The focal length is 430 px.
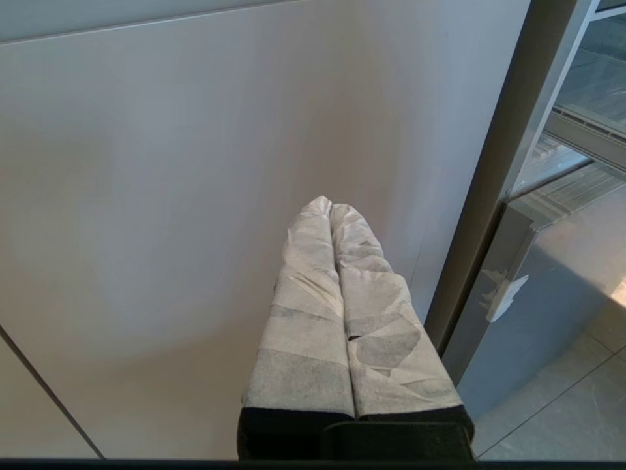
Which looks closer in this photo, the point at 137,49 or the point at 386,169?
the point at 137,49

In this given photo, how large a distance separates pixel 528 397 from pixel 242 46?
128.7cm

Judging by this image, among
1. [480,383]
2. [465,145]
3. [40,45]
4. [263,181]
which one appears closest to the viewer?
[40,45]

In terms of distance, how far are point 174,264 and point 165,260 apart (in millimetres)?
11

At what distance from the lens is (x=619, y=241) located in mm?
824

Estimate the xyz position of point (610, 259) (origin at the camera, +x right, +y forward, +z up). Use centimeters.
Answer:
(58.3, 86.5, -4.8)

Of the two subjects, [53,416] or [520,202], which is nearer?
[53,416]

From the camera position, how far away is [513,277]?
2.029 ft

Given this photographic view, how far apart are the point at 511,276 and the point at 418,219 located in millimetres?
181

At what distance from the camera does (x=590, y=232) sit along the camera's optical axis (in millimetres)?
687

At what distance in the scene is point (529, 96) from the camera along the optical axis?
50.7 cm

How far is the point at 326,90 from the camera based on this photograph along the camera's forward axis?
0.352 meters

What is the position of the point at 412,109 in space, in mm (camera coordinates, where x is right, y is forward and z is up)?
(97, 423, 123)

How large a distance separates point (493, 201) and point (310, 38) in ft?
1.278

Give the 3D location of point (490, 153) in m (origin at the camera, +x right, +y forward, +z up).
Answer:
(0.230, 0.570, 0.107)

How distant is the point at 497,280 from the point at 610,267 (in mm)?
444

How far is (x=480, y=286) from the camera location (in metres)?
0.686

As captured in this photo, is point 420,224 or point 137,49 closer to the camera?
point 137,49

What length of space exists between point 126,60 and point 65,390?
0.311 m

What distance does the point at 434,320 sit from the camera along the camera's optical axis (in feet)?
2.633

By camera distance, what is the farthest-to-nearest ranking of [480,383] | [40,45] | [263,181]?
[480,383]
[263,181]
[40,45]

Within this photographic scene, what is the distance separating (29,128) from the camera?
24.7cm

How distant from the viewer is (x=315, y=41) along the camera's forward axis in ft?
1.053
